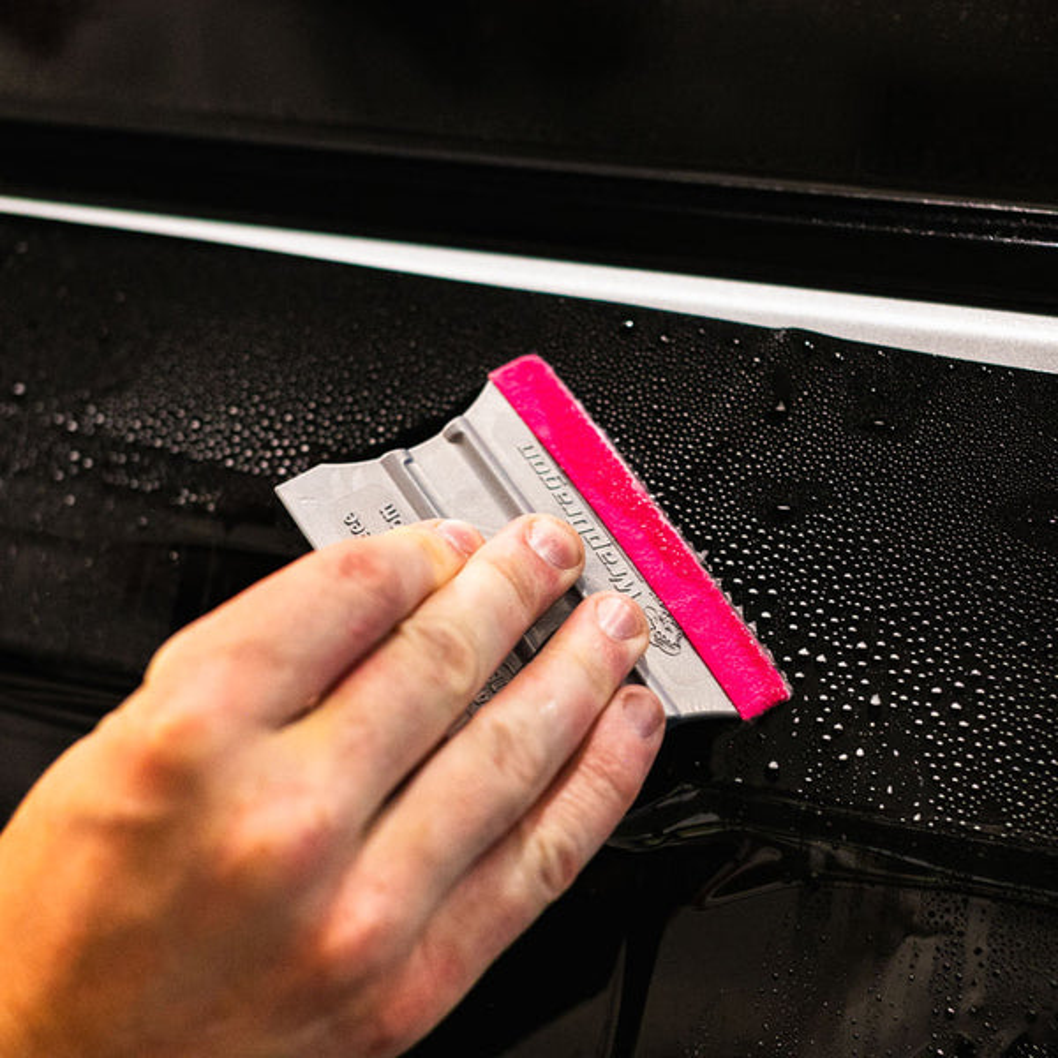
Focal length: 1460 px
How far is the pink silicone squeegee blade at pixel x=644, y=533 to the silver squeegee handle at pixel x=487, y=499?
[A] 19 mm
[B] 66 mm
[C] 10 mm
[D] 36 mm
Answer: [D] 36 mm
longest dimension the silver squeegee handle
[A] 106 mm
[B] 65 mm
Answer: [A] 106 mm
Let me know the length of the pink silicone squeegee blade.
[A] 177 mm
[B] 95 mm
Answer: [B] 95 mm
